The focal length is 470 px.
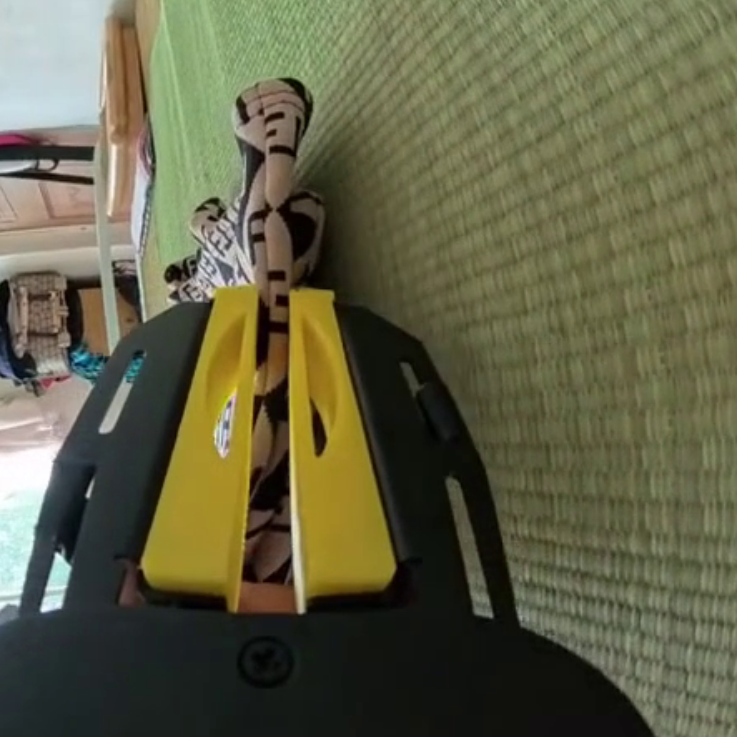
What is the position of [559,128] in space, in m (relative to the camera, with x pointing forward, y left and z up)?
(0.121, -0.058, 0.066)

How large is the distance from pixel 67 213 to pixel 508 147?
2396 mm

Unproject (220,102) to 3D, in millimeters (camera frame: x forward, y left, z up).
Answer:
(400, 140, 263)

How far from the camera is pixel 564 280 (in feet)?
0.433

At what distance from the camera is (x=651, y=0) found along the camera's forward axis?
0.278ft

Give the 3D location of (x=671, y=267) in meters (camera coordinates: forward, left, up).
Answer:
(0.103, -0.075, 0.022)

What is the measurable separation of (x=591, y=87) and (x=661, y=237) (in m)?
0.044

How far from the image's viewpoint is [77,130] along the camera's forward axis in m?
1.202

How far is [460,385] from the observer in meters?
0.179

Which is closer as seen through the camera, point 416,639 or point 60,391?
point 416,639

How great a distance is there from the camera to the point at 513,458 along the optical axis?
160 millimetres

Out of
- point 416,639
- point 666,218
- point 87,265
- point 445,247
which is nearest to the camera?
point 416,639

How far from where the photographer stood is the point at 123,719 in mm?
40

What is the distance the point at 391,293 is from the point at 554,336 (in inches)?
3.46

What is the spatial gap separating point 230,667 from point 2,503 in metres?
3.992

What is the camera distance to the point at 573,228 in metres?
0.126

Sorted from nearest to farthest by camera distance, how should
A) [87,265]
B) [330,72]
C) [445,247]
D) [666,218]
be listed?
[666,218]
[445,247]
[330,72]
[87,265]

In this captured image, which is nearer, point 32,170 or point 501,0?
point 501,0

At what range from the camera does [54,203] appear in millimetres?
1731

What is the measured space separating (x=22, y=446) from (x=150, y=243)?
2.812 meters

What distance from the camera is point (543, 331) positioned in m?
0.143

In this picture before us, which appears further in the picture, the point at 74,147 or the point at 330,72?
the point at 74,147

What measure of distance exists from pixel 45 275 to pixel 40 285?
0.069 meters
